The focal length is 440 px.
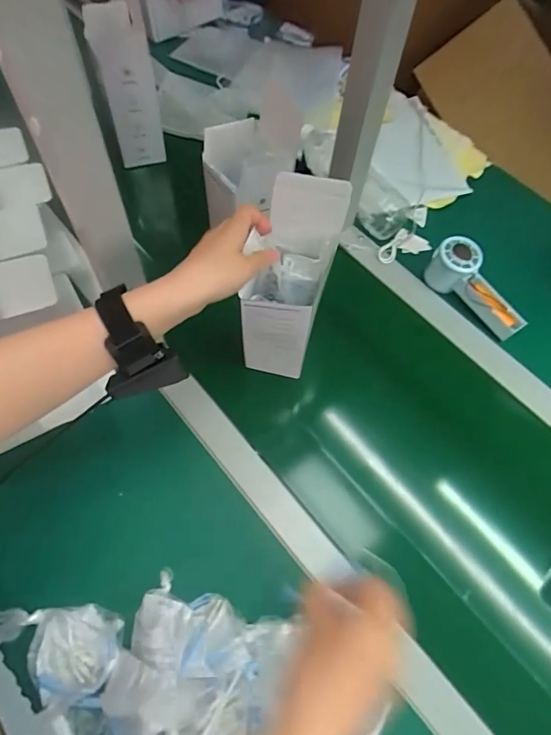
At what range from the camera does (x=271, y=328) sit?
47.8 cm

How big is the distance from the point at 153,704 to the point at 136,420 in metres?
0.27

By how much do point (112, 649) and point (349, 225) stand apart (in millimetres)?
627

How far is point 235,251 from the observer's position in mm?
379

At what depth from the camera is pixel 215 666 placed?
15.40 inches

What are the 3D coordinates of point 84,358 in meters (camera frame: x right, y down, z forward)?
(-0.147, -0.007, 0.337)

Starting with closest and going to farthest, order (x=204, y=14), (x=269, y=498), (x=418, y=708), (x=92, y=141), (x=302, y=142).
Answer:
(x=92, y=141) → (x=418, y=708) → (x=269, y=498) → (x=302, y=142) → (x=204, y=14)

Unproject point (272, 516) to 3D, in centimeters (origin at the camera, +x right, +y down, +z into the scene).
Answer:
(-0.4, 17.1, 50.6)

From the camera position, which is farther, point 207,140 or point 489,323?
point 489,323

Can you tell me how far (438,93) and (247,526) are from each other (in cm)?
94.2

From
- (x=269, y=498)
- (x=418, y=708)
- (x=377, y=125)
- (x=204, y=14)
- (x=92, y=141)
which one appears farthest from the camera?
(x=204, y=14)

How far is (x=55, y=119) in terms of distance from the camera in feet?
0.95

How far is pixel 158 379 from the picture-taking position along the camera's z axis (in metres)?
0.39

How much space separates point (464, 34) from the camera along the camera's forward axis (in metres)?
0.85

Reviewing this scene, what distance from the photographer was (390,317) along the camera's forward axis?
2.149 ft

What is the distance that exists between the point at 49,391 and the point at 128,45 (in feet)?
1.74

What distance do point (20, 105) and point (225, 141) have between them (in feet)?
0.87

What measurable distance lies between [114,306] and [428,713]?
455 millimetres

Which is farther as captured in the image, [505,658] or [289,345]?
[505,658]

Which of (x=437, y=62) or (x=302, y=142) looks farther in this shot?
(x=437, y=62)

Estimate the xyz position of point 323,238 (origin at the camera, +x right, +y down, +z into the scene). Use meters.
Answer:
(0.046, -0.125, 0.437)

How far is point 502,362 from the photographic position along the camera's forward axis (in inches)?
24.25

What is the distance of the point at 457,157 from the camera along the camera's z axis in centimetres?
77.1
